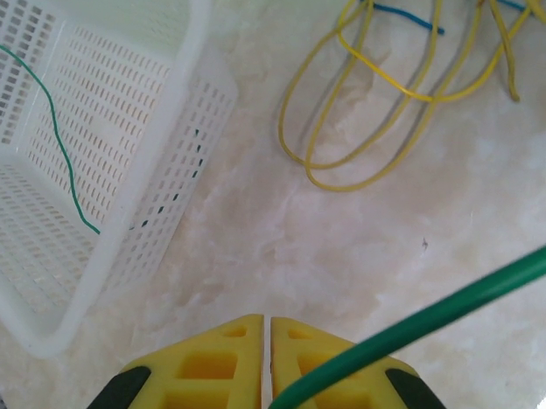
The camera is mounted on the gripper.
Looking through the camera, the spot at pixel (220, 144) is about 11.6 inches away.
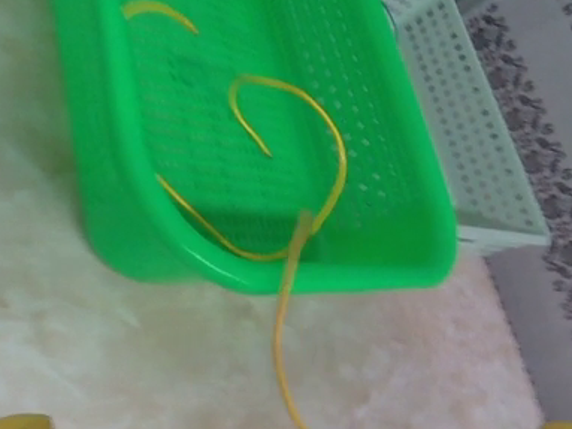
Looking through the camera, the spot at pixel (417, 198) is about 16.3 inches away.
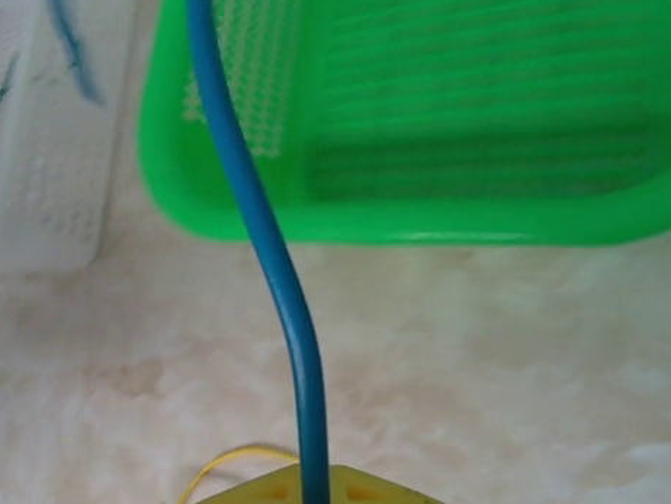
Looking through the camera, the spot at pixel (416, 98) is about 12.6 inches away.
